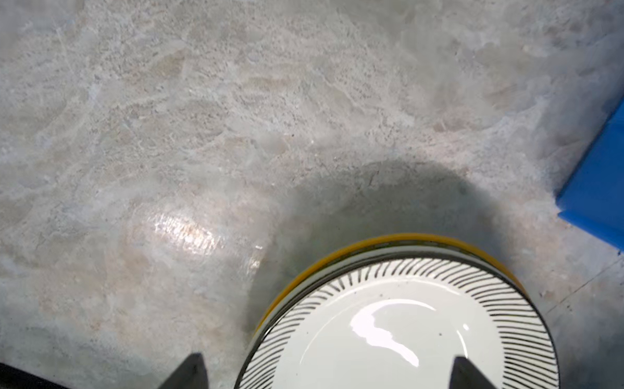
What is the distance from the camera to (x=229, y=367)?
266 millimetres

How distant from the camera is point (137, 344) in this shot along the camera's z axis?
0.26 meters

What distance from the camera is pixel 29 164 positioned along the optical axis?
219 mm

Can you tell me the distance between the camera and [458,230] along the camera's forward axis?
24.9cm

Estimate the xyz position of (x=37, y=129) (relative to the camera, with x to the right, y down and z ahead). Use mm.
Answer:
(-163, -37, 214)

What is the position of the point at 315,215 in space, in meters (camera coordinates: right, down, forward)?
(0.003, 0.012, 0.239)

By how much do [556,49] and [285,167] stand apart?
0.19 metres

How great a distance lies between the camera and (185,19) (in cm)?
20.2

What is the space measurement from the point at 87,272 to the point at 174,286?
55 millimetres

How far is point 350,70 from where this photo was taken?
0.21 meters

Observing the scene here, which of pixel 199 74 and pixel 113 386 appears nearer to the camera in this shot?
pixel 199 74

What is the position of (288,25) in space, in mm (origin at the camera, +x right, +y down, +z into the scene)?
(-14, -96, 206)

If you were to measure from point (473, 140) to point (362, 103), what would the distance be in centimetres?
8.0

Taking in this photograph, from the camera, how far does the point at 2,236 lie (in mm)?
230

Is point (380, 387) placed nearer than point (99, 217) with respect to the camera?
No

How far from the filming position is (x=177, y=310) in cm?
25.1

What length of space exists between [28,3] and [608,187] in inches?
13.92

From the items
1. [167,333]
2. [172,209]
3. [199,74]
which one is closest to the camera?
[199,74]

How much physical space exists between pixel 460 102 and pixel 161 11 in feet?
0.63

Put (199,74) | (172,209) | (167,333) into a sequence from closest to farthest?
(199,74) < (172,209) < (167,333)

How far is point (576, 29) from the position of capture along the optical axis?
215 millimetres

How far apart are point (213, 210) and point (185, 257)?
36 millimetres
